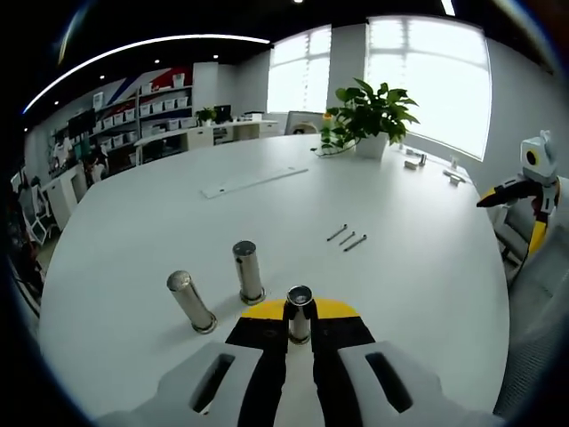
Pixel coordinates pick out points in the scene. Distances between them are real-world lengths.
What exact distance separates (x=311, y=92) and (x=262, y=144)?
2.810 meters

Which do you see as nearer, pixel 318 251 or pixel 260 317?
pixel 260 317

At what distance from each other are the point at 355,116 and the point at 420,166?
0.442 metres

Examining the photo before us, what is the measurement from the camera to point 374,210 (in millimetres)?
348

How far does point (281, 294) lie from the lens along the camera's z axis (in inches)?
7.09

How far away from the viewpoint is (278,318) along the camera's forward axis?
85mm

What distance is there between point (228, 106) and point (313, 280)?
4.019m

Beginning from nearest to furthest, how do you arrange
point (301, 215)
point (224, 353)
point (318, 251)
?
1. point (224, 353)
2. point (318, 251)
3. point (301, 215)

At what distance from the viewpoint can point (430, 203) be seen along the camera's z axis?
0.407 m

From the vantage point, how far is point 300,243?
25.3 cm

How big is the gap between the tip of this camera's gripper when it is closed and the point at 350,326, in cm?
4.6

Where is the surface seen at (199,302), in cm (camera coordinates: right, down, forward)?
(-7.5, 6.6, 12.1)

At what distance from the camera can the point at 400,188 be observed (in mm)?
475

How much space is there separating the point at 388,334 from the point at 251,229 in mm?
225

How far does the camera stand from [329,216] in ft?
1.043

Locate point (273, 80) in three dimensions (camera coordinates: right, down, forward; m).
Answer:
(-0.536, -3.125, 3.449)

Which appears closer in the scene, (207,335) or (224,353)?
(224,353)

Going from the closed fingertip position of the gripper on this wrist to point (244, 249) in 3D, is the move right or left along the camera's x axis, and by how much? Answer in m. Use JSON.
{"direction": "left", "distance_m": 0.045}

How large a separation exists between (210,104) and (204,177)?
5.414 metres

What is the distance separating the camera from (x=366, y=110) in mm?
662

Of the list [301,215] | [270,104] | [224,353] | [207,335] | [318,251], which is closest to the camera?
[224,353]

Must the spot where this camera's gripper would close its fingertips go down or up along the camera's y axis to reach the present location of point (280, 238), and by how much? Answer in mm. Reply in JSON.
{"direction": "up", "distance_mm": 29}

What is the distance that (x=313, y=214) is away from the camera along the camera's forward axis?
31.9cm

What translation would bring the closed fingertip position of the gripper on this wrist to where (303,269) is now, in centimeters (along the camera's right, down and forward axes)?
(0.4, 0.1, 9.8)

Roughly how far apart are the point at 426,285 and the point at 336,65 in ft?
10.615

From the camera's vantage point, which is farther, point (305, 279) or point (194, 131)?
point (194, 131)

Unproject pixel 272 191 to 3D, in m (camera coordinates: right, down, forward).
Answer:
(-0.051, -0.054, 0.390)
